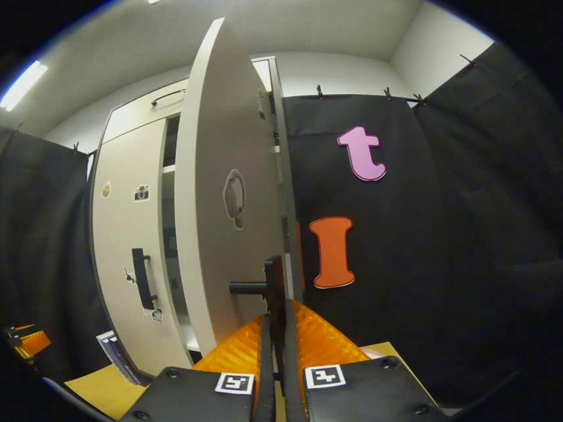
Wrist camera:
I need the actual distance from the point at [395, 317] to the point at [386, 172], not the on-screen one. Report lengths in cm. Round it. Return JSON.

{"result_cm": 85}

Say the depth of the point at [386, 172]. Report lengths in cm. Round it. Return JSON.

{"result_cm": 97}

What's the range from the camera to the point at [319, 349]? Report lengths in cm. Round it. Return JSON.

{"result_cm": 7}

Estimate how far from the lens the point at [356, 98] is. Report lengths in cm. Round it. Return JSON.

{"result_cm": 105}

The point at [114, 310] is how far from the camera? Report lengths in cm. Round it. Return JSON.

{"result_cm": 48}

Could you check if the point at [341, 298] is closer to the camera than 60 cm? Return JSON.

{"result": false}

